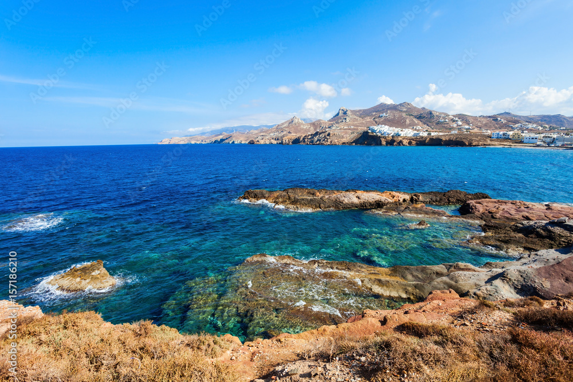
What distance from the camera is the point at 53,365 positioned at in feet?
22.0

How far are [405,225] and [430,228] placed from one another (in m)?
2.63

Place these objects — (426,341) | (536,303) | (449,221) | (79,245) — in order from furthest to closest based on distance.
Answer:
1. (449,221)
2. (79,245)
3. (536,303)
4. (426,341)

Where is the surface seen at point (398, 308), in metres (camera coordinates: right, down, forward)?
(7.05, 7.40, 13.95)

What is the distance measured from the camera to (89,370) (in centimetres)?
702

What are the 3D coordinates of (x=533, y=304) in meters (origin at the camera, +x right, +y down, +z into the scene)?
(12.64, 5.82, 11.36)

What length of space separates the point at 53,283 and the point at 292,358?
64.7 ft

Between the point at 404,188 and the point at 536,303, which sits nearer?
the point at 536,303

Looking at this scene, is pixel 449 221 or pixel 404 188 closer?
pixel 449 221

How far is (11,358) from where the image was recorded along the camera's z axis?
268 inches

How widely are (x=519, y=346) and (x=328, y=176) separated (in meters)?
52.6

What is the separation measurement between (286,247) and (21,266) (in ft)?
75.9

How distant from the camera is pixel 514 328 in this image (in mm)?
8484

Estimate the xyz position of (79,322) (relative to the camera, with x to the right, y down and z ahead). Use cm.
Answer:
(-898, 570, 963)

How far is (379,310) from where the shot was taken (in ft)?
43.5

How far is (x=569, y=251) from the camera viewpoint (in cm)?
1791

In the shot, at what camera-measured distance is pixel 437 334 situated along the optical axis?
28.9ft

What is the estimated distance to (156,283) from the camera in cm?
1773

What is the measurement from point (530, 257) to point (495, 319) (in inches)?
564

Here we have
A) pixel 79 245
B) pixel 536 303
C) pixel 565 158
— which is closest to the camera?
pixel 536 303

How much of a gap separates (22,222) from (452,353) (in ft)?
143

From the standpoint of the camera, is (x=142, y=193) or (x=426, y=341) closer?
(x=426, y=341)

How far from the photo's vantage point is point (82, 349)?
785 centimetres
